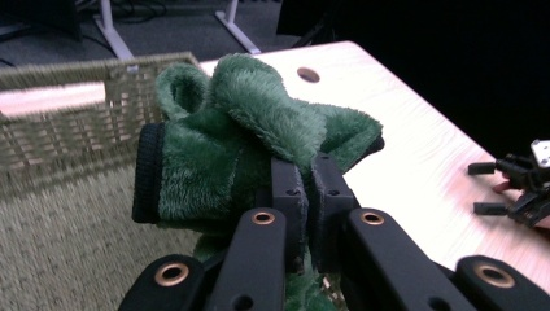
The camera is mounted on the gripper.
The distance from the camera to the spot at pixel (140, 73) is 283 mm.
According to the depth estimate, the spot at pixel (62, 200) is 281 mm from the camera.
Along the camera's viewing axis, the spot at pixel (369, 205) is 404 mm out.
